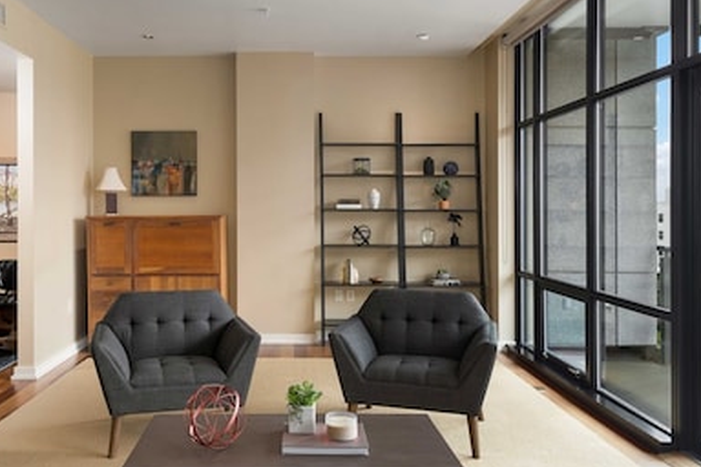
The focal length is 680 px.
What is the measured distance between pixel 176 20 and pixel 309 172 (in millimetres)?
2088

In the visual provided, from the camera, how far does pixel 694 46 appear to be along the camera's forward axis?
12.3 feet

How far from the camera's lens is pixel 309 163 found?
698 centimetres

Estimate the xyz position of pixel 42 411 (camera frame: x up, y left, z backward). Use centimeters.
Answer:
(-122, 212, -457)

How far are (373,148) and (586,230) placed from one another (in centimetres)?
280

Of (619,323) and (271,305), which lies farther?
(271,305)

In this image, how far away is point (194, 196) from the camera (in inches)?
282

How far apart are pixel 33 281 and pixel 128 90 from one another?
98.4 inches

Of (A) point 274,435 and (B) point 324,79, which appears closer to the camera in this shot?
(A) point 274,435

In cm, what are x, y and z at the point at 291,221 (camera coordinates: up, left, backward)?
(13, 62, -699)

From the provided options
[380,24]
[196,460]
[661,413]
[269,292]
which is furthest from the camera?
[269,292]

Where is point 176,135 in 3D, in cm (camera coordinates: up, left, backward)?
(105, 188, -711)

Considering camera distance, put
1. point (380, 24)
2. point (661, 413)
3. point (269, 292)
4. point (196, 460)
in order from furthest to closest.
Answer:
point (269, 292) > point (380, 24) > point (661, 413) > point (196, 460)

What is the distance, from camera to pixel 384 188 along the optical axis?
732cm

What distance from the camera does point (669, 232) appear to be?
410 cm

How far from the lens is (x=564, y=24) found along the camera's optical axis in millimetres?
5594

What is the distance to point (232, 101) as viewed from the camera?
715 centimetres

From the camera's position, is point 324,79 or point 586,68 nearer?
point 586,68

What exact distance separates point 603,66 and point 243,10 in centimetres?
278

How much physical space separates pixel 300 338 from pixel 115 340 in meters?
3.17

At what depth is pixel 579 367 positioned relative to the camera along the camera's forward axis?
5.43m

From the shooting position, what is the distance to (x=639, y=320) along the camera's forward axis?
4.48 meters

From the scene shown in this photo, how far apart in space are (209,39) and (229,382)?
3.68m
